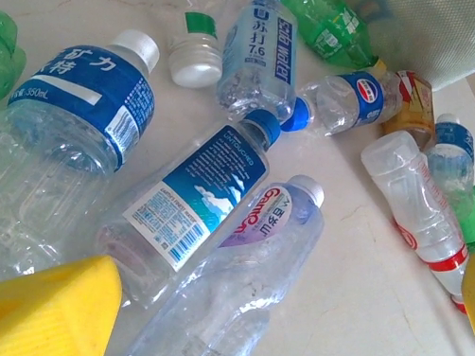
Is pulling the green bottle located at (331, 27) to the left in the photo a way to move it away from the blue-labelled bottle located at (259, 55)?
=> no
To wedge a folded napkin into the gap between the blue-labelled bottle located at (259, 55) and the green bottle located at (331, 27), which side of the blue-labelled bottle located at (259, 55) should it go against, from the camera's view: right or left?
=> right
